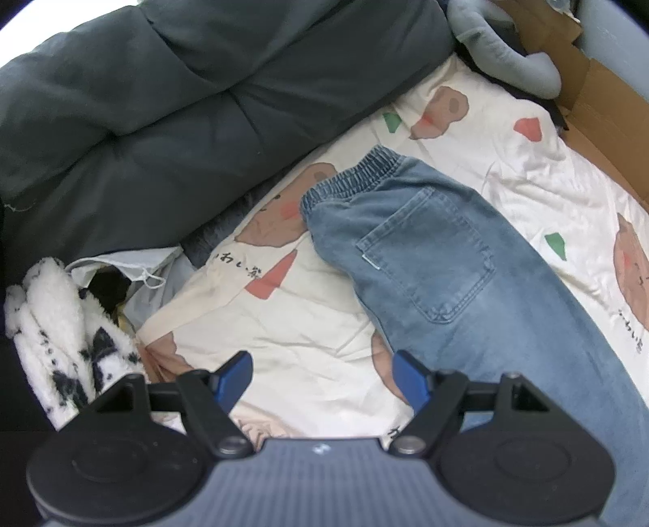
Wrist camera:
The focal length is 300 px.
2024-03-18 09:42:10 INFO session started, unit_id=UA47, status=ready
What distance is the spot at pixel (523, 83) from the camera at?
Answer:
40.4 cm
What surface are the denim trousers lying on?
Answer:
They are lying on a rumpled cream sheet with a printed pattern.
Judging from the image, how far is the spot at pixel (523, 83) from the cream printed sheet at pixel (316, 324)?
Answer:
62.0 cm
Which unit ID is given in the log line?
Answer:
UA47
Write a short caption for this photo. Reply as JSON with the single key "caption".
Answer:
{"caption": "A gripper with blue-tipped fingers over blue denim trousers lying on a cream printed sheet"}
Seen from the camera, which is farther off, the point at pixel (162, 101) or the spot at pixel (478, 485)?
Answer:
the point at pixel (162, 101)
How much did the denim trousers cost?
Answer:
Can't tell from the photo.
